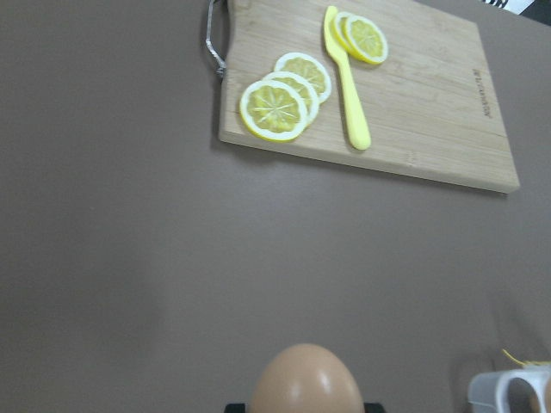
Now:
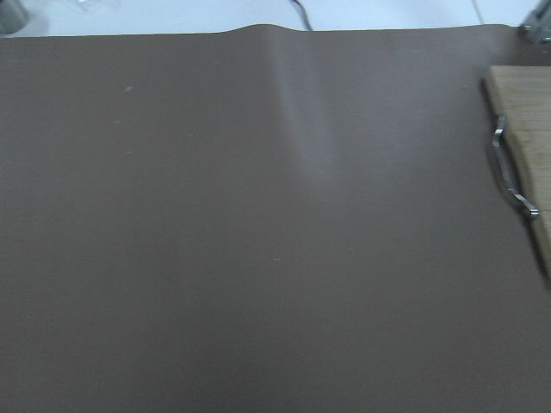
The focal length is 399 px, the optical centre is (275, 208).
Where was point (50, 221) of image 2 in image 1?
out of view
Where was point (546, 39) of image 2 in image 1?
out of view
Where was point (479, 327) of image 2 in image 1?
[117, 166]
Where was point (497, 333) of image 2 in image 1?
[138, 177]
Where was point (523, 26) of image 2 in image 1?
out of view
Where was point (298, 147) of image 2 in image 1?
out of view
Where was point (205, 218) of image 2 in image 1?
out of view
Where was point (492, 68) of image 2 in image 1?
out of view
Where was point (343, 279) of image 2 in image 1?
out of view
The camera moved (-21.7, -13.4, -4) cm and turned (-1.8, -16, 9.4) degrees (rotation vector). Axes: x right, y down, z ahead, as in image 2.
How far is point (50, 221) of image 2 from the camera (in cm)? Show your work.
Match in image 1: out of view, so can't triangulate
Estimated depth: about 37.2 cm
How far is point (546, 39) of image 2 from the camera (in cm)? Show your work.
Match in image 1: out of view, so can't triangulate
Estimated depth: about 47.0 cm
